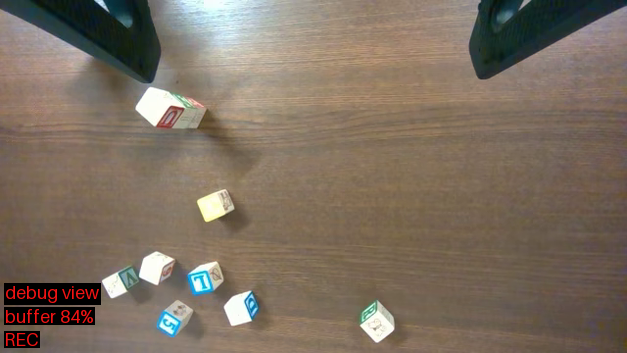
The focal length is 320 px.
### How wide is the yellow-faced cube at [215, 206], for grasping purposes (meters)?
~0.042 m

